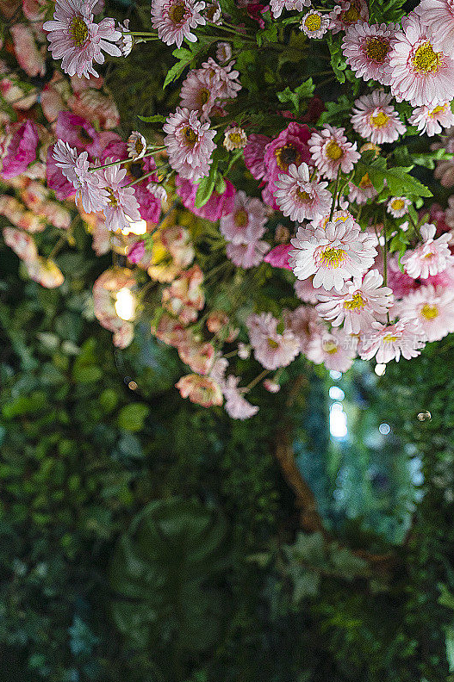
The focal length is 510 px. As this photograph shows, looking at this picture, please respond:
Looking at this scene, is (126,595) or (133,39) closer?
(133,39)

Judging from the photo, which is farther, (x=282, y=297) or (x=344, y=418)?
(x=344, y=418)

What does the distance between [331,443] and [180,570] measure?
2.62ft

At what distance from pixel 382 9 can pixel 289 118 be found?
143 millimetres

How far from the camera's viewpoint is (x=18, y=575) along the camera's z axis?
1434 mm

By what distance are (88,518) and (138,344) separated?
1.76ft

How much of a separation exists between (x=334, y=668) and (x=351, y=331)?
4.16 feet

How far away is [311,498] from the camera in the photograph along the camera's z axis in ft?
4.99

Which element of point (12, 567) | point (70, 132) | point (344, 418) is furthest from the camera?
point (344, 418)

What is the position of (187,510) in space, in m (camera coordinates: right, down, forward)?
(-0.12, 0.51, 1.53)

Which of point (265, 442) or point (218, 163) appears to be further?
point (265, 442)

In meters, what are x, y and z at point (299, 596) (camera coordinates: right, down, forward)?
(0.20, 0.70, 1.39)

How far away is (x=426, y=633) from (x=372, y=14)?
3.84 ft

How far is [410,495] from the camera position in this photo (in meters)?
1.95

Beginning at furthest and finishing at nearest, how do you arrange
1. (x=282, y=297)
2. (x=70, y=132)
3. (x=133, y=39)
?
(x=282, y=297), (x=70, y=132), (x=133, y=39)

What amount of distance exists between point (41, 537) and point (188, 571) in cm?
44

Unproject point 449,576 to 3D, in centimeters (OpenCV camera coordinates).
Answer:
(47, 50, 108)

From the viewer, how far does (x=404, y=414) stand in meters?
1.17

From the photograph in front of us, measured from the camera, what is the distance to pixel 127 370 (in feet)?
5.07

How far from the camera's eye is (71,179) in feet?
1.88

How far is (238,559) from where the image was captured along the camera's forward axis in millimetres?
1549

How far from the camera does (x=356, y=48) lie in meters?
0.51

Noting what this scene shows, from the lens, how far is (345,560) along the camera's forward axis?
136cm
